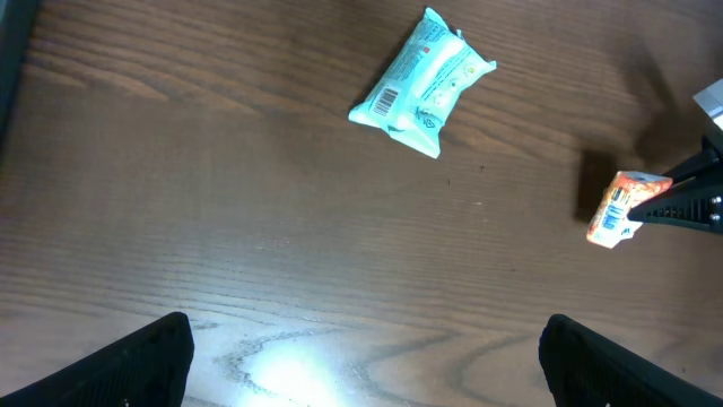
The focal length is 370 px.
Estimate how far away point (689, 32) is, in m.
0.42
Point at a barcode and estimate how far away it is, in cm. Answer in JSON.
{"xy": [385, 101], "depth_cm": 30.8}
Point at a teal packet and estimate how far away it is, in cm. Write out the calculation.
Position in the image: (437, 67)
Endpoints: (391, 137), (464, 40)
Size in the image = √((464 − 391)² + (137 − 40)²) = 121 px
Real size ≈ 10.6 cm
Distance = focal length × real size / size in the image = 370 × 10.6 / 121 = 32.4 cm
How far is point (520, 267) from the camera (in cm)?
37.1
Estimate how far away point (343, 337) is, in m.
0.33
